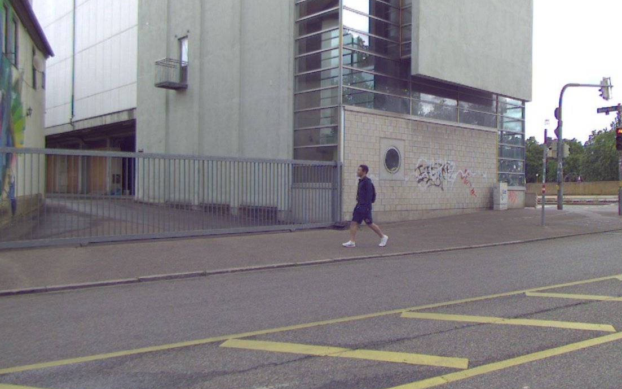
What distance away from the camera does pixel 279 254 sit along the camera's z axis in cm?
1105

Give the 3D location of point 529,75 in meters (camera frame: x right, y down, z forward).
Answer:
(9.55, -5.00, 23.60)

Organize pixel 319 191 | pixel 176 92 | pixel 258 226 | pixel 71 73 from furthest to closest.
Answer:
pixel 71 73, pixel 176 92, pixel 319 191, pixel 258 226

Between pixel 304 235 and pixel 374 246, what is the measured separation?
233cm

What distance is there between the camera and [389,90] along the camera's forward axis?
19095 mm

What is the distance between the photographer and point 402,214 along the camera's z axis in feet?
64.7

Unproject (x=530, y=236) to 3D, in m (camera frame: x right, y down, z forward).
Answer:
(5.63, 1.04, 13.93)

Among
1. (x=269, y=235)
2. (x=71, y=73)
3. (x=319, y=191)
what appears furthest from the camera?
(x=71, y=73)

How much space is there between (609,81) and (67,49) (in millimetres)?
35410

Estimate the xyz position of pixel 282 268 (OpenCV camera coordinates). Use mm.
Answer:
(-464, 1199, 9514)

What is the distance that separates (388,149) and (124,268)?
39.8ft

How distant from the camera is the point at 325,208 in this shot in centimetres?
1777

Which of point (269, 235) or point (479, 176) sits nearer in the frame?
point (269, 235)

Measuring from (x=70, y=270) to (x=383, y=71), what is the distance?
1267 cm

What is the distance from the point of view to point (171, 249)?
11357mm

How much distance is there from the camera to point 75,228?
14569 mm

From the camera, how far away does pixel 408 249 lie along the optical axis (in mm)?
12024

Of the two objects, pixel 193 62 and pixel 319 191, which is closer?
pixel 319 191

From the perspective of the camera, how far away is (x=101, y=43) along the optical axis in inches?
1386

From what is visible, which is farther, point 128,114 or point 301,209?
point 128,114

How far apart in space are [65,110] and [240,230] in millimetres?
30163

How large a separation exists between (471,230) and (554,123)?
13.4 metres

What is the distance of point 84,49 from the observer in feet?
122
